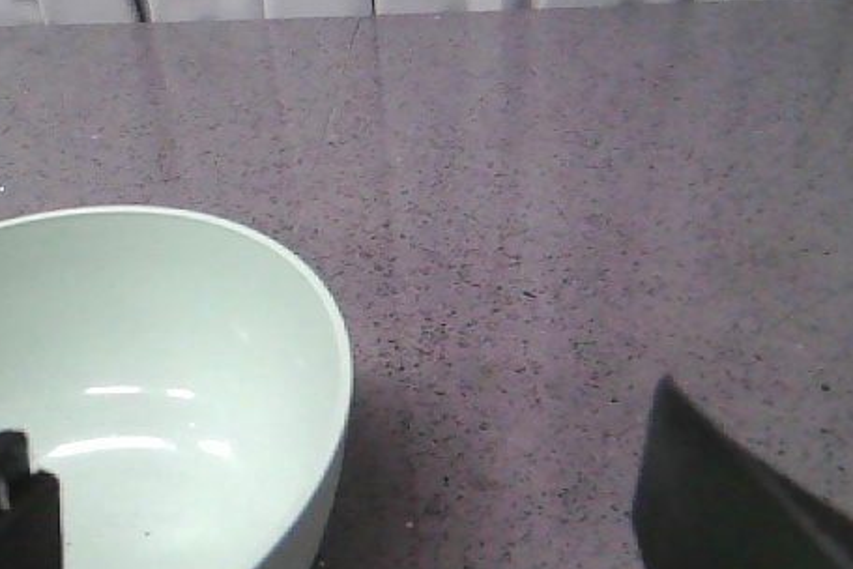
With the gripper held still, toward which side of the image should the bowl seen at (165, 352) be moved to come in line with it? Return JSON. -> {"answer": "right"}
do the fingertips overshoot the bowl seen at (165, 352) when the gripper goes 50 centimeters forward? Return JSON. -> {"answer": true}
